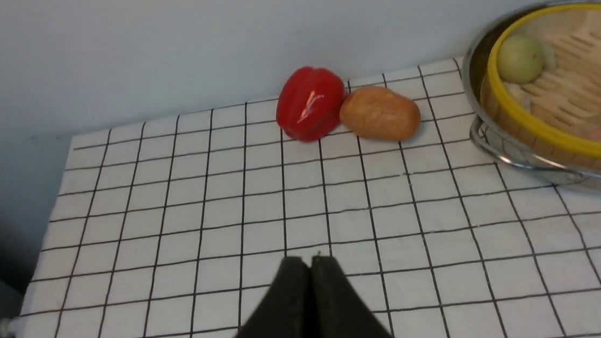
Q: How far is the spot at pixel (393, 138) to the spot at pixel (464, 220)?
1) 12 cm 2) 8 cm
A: 1
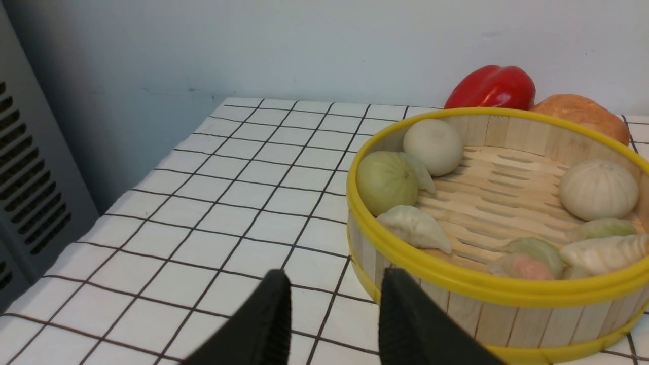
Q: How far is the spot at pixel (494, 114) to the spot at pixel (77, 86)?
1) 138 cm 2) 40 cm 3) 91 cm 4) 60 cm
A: 4
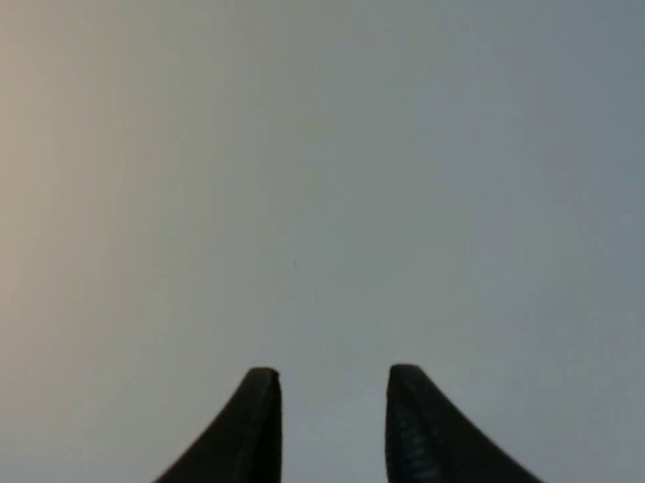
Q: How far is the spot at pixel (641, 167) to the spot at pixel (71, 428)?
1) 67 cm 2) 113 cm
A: 1
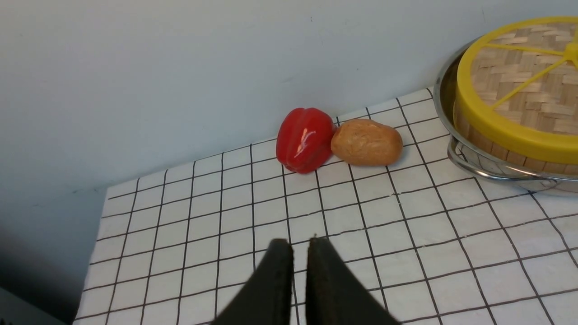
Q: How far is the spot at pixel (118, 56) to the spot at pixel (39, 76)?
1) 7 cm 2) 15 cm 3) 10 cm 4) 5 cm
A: 3
